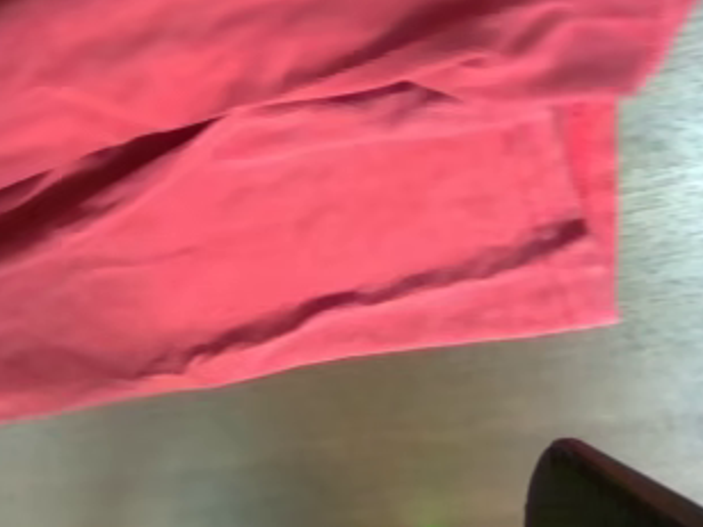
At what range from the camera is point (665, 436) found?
0.34 meters

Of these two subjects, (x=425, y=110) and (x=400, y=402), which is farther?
(x=400, y=402)

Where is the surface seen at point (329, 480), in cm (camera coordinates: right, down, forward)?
(-1.2, 10.2, 36.3)

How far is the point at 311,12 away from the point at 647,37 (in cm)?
8.3

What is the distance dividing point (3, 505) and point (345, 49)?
325 millimetres

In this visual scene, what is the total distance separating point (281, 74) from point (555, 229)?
10.8 cm

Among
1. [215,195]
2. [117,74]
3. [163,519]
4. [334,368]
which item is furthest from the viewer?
[163,519]

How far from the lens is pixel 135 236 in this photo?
0.26 metres

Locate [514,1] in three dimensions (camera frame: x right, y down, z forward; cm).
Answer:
(4.0, -6.6, 19.1)

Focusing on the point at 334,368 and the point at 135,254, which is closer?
the point at 135,254

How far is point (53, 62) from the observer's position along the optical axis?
0.19 metres

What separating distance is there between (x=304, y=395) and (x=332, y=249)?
0.08m

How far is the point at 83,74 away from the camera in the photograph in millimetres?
197

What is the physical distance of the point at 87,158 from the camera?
0.23m

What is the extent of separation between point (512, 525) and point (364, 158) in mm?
220

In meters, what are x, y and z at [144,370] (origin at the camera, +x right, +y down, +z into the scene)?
(-0.086, 0.045, 0.301)

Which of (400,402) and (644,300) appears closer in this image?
(644,300)

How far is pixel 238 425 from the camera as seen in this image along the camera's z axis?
1.107 feet

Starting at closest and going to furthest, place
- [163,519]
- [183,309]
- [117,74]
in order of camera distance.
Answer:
[117,74] → [183,309] → [163,519]

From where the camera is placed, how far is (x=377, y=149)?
0.24m

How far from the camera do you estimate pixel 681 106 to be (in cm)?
23.9

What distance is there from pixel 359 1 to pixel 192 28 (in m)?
0.04

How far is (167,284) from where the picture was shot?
27.3 cm
